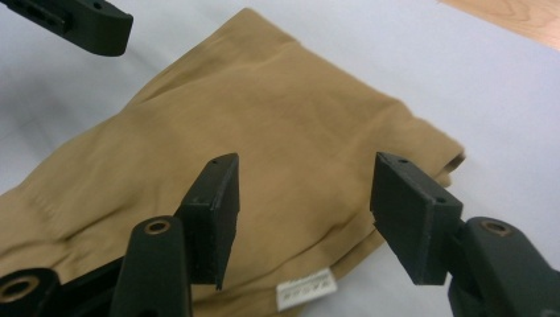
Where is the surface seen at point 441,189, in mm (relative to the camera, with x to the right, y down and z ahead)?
(44, 8, 76)

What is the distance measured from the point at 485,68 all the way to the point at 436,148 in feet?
0.295

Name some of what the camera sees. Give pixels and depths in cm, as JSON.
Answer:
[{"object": "small white label", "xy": [304, 289], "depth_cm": 12.2}]

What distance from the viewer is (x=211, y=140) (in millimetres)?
178

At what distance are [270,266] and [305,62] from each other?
0.139 metres

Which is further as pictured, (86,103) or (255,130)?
(86,103)

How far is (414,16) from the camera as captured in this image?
228 millimetres

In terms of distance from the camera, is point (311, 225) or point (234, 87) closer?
point (311, 225)

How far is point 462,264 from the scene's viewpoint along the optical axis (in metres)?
0.066

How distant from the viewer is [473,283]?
0.062 m

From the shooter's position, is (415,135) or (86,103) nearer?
(415,135)

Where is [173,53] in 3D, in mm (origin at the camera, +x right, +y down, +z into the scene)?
(-89, -89, 241)

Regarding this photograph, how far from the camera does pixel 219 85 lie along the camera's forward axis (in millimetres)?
196

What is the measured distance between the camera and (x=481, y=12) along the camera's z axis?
0.825 feet

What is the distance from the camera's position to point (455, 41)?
21.1 centimetres

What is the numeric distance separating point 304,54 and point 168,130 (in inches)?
4.26

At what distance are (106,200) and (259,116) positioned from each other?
0.102 meters

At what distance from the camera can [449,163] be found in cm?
16.3
